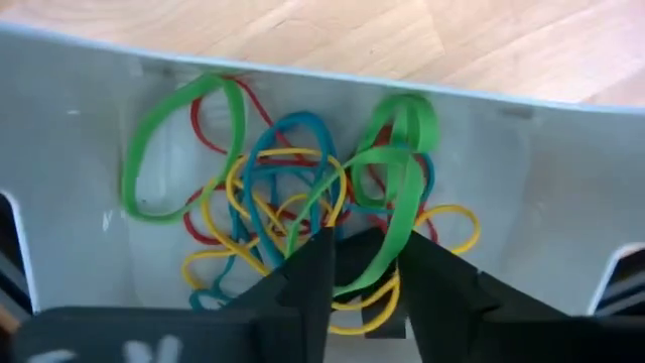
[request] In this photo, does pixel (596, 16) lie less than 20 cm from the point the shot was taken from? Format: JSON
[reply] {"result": true}
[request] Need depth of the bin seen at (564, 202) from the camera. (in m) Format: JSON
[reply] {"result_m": 0.128}
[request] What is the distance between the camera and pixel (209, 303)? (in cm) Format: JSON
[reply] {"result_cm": 16.0}
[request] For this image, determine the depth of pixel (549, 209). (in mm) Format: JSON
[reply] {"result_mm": 136}
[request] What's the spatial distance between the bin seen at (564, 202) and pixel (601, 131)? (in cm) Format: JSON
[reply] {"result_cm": 3.2}
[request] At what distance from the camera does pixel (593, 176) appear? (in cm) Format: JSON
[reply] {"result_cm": 11.5}
